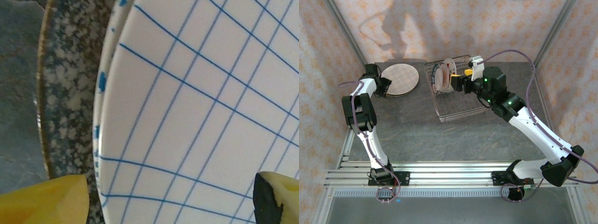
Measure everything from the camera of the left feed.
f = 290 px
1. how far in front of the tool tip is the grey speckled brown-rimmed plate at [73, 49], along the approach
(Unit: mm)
It's 25 millimeters.
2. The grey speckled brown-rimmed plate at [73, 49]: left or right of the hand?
Should be left.
